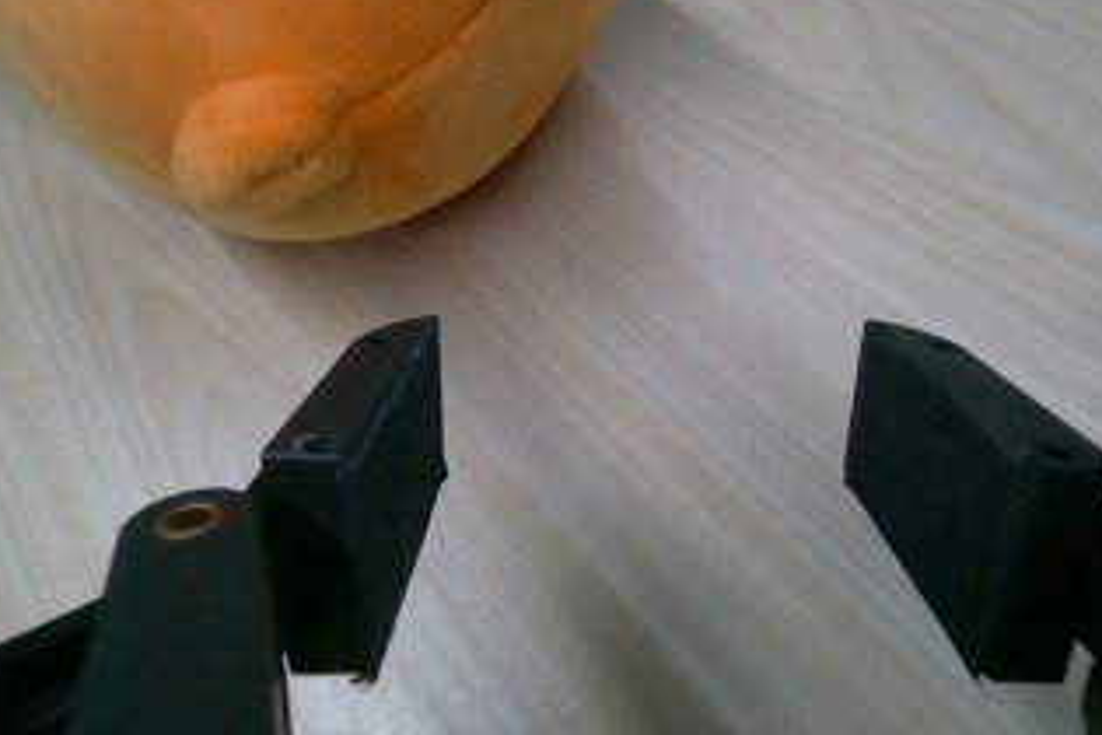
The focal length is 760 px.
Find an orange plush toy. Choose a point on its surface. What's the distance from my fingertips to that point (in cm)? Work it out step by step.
Where the fingertips would meet: pixel (633, 359), depth ≈ 11.2 cm
Orange plush toy: pixel (299, 54), depth ≈ 12.4 cm
Forward = object depth - fingertip depth = 12.4 - 11.2 = 1.2 cm
Right of the fingertips ≈ -5.4 cm
Down from the fingertips ≈ -4.9 cm
Straight-line distance = √(forward² + right² + down²) = √(1.2² + (-5.4)² + (-4.9)²) = 7.4 cm
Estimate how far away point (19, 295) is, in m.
0.181
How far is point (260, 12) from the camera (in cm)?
12.1
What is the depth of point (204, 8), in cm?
12.1
